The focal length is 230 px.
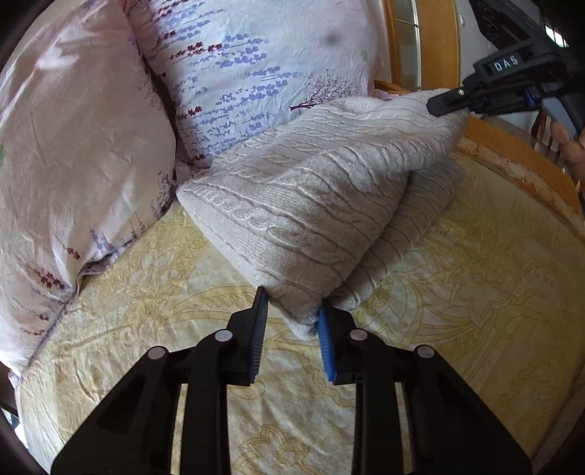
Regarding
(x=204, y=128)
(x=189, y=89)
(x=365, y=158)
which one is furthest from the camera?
(x=204, y=128)

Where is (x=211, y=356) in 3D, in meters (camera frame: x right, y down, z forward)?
(-0.027, 0.040, 0.064)

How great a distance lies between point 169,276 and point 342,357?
0.185 metres

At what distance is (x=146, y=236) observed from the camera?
24.2 cm

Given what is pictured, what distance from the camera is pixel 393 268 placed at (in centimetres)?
15.1

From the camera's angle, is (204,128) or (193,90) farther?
(204,128)

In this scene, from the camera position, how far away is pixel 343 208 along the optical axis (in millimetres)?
135

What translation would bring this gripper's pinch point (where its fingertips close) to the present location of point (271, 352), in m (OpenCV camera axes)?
(-0.013, 0.042, 0.005)

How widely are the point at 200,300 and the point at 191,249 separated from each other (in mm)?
63

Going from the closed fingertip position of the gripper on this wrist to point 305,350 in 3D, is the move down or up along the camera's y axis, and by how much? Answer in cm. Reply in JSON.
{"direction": "down", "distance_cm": 3.8}

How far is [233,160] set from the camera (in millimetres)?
259

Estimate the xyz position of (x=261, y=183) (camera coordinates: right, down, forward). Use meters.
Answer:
(-0.023, -0.044, 0.173)

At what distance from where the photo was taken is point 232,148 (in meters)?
0.282

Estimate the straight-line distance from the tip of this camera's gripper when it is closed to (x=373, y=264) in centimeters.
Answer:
6.2

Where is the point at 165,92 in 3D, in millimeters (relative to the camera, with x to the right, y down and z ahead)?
(-190, -221, 245)

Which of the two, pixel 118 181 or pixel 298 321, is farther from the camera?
pixel 118 181

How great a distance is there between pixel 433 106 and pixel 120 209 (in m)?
0.369

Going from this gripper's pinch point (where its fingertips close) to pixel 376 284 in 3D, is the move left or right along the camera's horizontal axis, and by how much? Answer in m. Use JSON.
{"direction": "right", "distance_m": 0.059}

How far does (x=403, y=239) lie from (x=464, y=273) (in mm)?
63

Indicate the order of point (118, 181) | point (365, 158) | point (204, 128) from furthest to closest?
point (204, 128), point (118, 181), point (365, 158)

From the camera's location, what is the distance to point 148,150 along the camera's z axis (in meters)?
0.211

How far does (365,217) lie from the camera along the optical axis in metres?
0.137

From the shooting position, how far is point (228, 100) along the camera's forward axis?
25.6 centimetres

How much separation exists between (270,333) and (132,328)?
0.136 metres

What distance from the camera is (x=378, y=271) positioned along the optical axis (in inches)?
5.70

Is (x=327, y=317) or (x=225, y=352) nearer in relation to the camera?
(x=225, y=352)

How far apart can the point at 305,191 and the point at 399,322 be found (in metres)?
0.108
